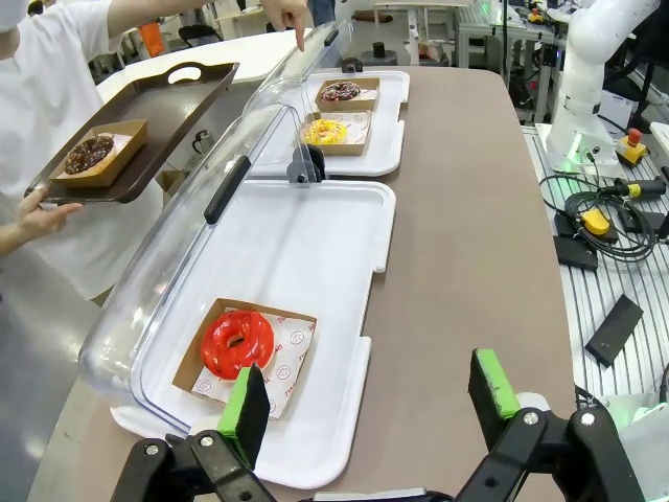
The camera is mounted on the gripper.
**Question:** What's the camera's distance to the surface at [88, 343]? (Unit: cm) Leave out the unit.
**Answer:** 29.1

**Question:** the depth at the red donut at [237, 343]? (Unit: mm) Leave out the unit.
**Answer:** 432

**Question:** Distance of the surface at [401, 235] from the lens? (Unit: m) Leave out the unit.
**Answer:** 0.556

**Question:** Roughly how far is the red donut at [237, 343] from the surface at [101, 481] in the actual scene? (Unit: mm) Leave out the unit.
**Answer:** 264

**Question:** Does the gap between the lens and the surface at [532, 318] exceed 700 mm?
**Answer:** No

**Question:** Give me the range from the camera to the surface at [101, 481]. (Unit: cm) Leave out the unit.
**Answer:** 35.0

